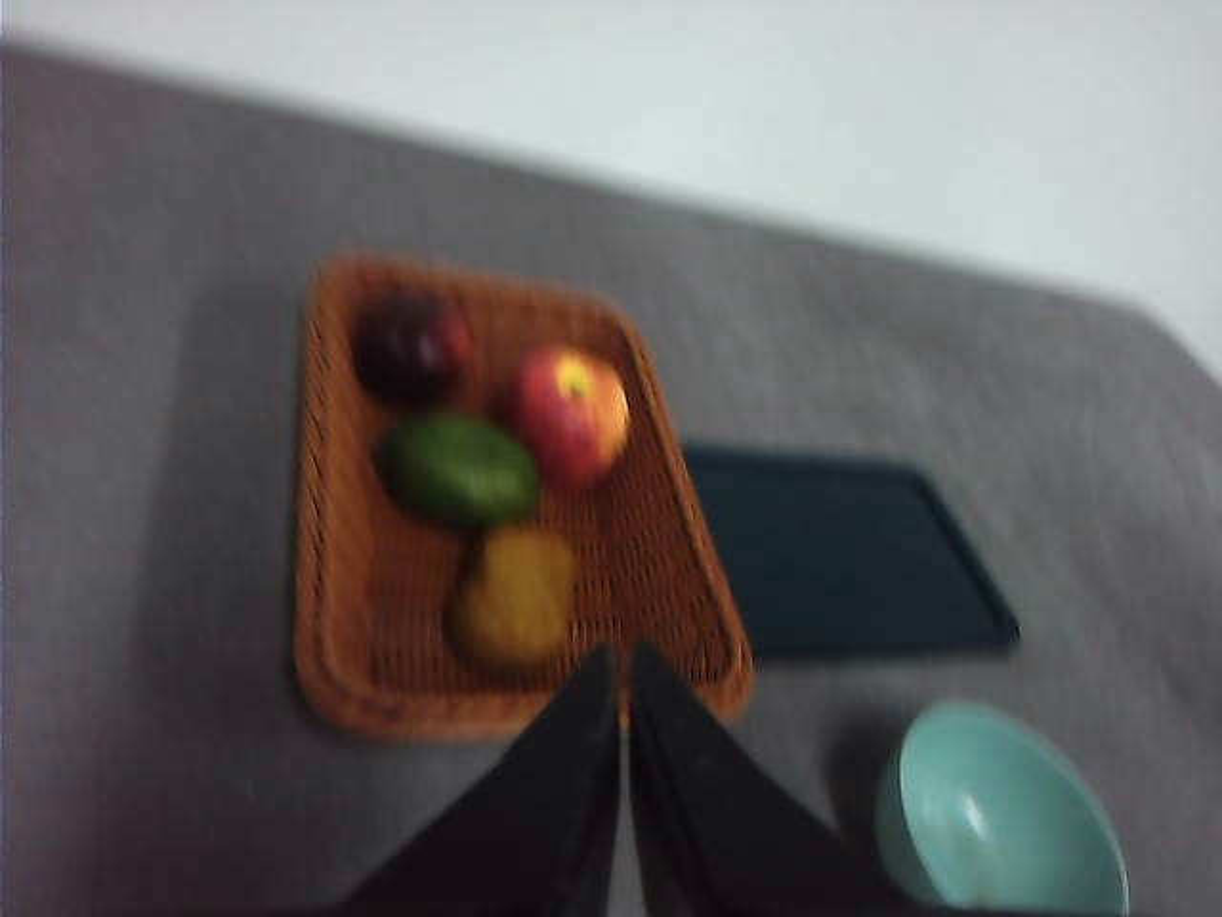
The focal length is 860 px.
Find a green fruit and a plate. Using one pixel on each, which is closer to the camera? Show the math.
Green fruit: at (459, 469), depth ≈ 41.8 cm
Plate: at (850, 553), depth ≈ 57.3 cm
Depths: 41.8 < 57.3
Answer: green fruit
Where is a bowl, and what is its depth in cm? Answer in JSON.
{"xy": [995, 814], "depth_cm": 45.1}
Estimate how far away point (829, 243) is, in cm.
90.5
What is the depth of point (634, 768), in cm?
10.9
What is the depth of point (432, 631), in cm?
40.6
